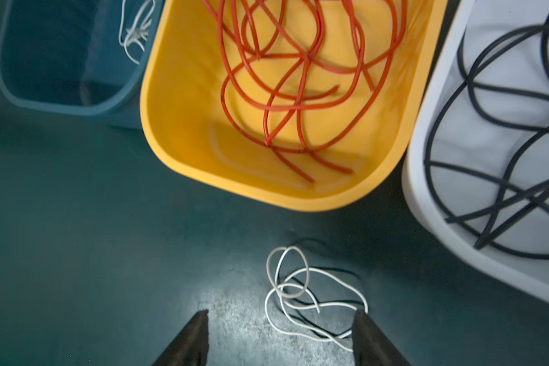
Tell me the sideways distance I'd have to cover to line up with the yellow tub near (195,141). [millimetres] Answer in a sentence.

Seen from the wrist camera, the yellow tub near (195,141) is offset from the fingertips by 63 millimetres left.

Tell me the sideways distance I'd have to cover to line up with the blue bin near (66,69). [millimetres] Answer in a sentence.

Seen from the wrist camera, the blue bin near (66,69) is offset from the fingertips by 216 millimetres left.

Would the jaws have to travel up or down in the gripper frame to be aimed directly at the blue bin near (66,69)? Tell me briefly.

It's up in the gripper's frame.

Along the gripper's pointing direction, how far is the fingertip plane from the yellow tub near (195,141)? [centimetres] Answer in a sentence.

Along the gripper's pointing direction, the yellow tub near (195,141) lies ahead of the fingertips by 11.5 centimetres.

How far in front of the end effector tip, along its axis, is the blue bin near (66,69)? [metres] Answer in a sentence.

The fingertips would draw level with the blue bin near (66,69) after a forward move of 0.199 metres.

